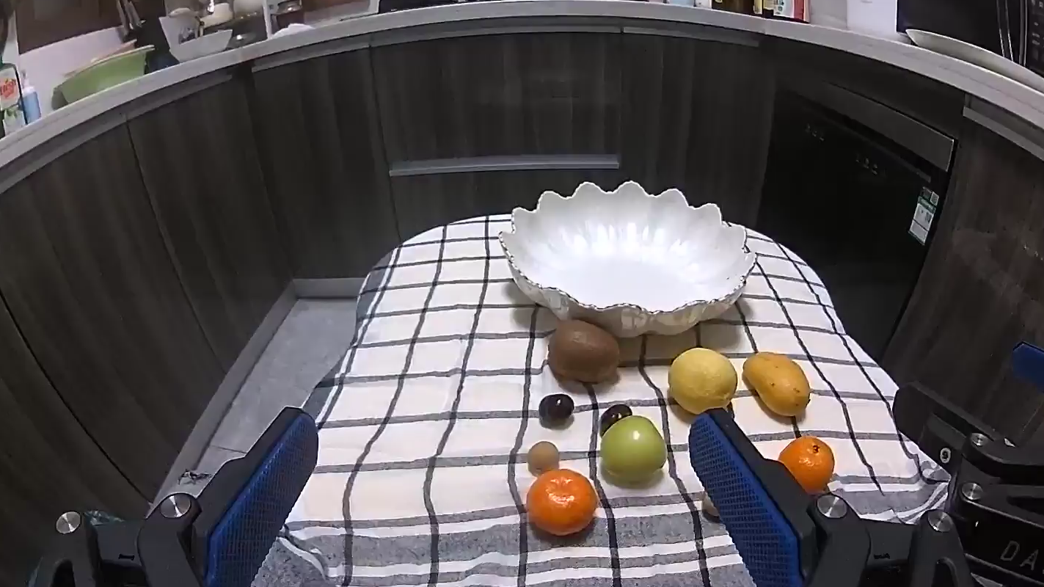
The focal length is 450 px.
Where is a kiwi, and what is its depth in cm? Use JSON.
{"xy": [583, 349], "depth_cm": 37.3}
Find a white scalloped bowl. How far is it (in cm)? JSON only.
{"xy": [629, 262], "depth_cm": 55.6}
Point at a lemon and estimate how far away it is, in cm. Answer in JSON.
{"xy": [703, 379], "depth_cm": 32.4}
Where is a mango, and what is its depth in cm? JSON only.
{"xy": [776, 383], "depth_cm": 32.8}
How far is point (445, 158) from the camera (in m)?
1.096
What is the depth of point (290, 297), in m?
1.317
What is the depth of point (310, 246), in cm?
125.4
